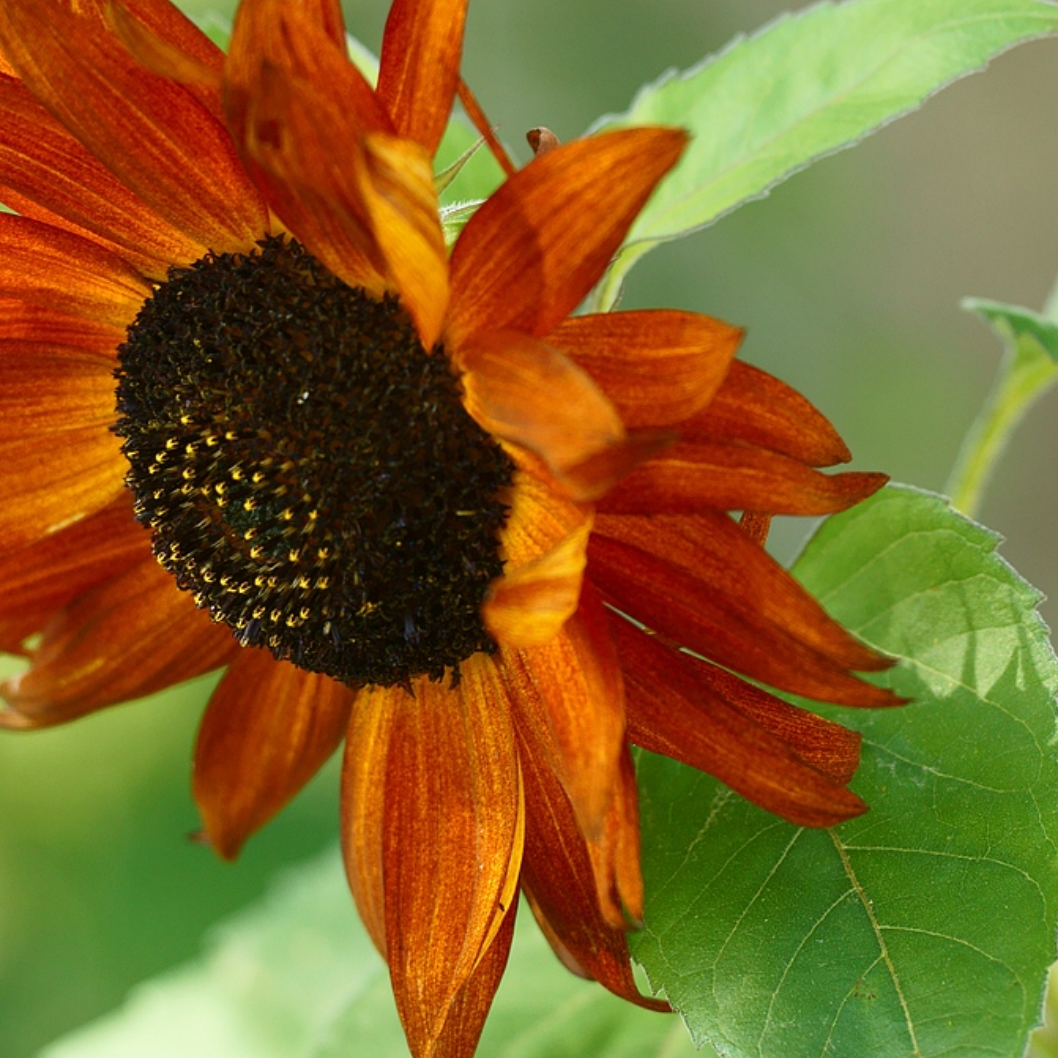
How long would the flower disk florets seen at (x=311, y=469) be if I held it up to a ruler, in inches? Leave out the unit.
1.9
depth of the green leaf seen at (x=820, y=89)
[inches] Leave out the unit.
9.2
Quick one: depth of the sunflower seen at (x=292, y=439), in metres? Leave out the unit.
0.215
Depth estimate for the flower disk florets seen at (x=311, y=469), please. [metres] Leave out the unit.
0.214
